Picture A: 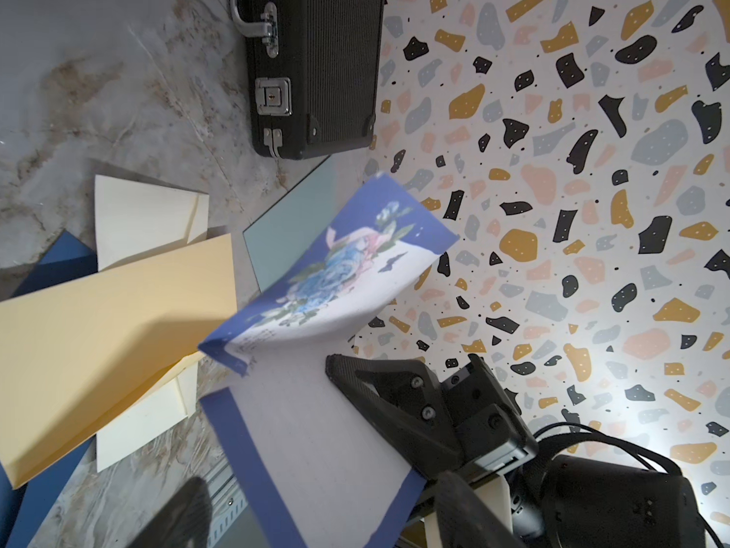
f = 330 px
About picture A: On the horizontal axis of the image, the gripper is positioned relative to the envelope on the right.
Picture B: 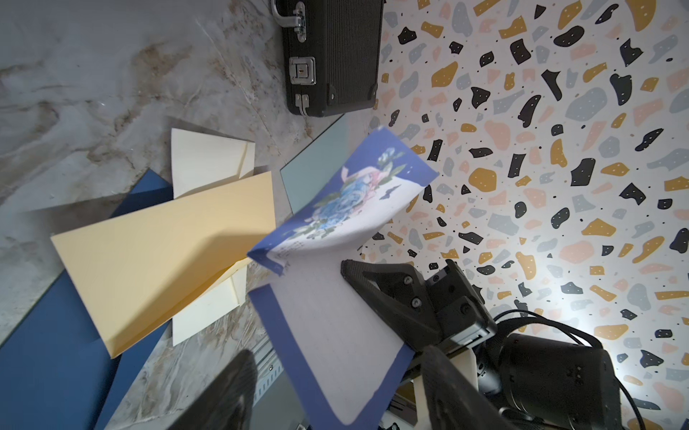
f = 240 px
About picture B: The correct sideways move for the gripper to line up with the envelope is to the left.
